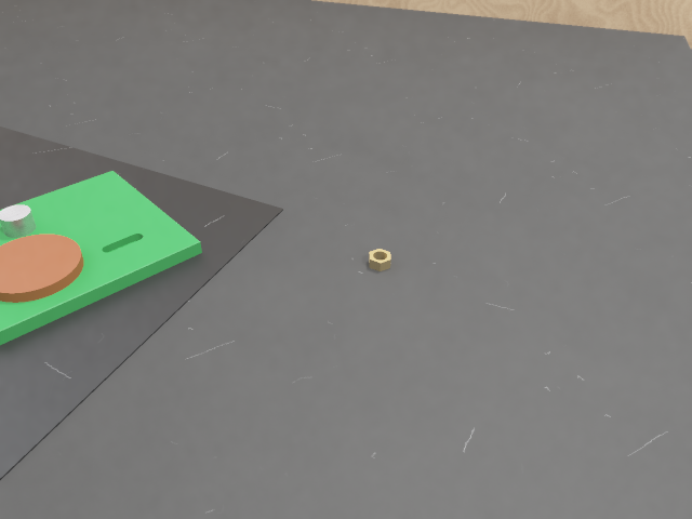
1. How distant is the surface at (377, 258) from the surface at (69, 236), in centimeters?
19.0
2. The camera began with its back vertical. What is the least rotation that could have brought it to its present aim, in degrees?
37
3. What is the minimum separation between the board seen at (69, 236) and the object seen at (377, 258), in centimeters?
10.3
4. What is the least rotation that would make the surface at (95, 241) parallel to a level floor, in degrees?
0
